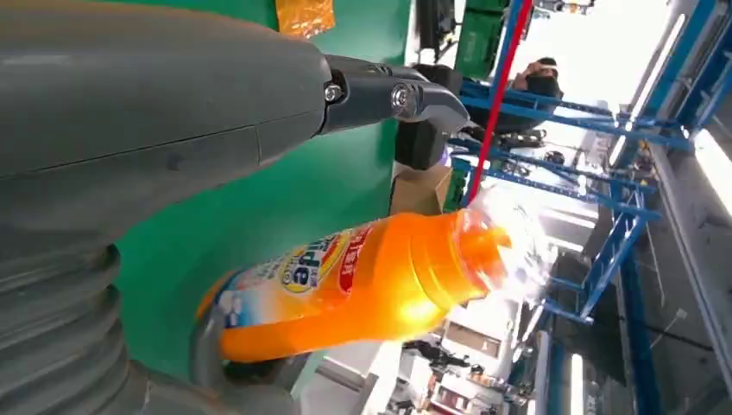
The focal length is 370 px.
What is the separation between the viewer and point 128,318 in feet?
1.238

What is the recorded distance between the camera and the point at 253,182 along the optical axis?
0.490 metres

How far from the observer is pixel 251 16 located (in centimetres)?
39.9
